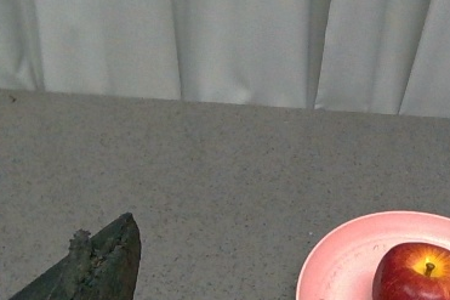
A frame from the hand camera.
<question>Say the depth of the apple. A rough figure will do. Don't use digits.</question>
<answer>thirty-six centimetres</answer>
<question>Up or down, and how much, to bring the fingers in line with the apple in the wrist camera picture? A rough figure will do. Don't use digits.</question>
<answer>down twenty centimetres</answer>
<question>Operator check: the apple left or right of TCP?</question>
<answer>right</answer>
